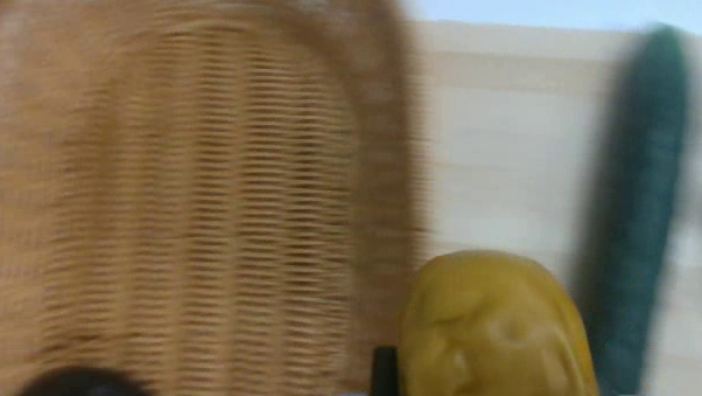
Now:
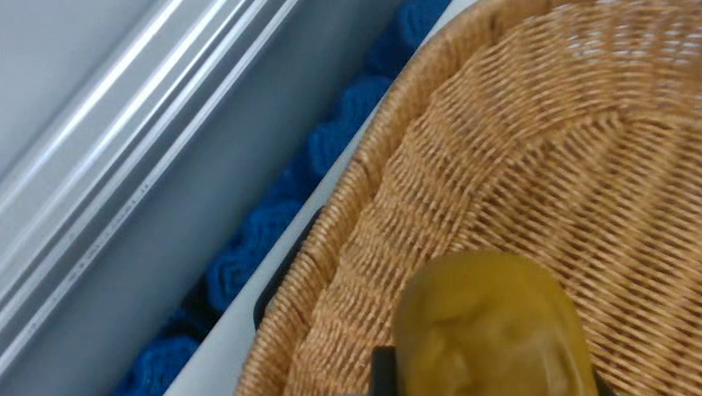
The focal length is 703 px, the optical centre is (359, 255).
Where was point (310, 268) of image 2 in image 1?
out of view
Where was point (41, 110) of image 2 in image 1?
out of view
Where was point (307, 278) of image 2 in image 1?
out of view
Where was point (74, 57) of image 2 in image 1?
out of view
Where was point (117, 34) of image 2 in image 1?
out of view
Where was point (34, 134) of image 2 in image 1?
out of view
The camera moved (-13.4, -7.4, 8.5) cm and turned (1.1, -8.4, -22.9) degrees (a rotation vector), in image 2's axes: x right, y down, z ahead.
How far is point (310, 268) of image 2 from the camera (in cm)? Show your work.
In image 1: out of view, so can't triangulate
Depth by eye ≈ 31.4 cm
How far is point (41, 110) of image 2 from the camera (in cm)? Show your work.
In image 1: out of view, so can't triangulate
Depth by eye ≈ 40.3 cm
